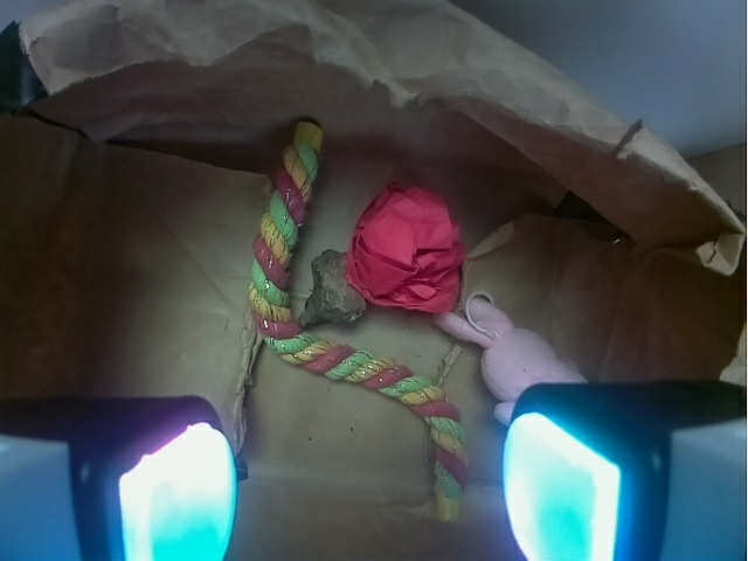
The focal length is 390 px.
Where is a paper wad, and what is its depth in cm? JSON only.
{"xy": [407, 248], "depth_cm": 14.8}
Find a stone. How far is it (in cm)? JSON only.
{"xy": [333, 293], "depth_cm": 17.1}
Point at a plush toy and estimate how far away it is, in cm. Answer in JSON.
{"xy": [514, 358], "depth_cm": 17.7}
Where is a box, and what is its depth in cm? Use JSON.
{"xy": [129, 282], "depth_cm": 19.0}
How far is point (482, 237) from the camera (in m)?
0.195
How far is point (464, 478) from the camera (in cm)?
18.4
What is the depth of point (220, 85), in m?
0.145
